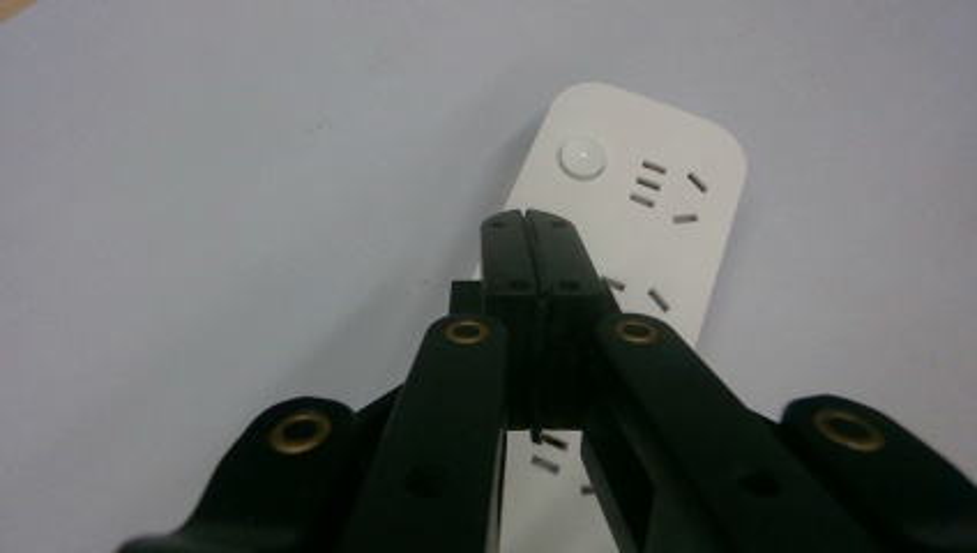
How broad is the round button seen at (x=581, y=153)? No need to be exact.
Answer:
14 millimeters
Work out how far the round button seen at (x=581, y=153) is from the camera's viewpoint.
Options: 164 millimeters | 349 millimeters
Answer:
164 millimeters
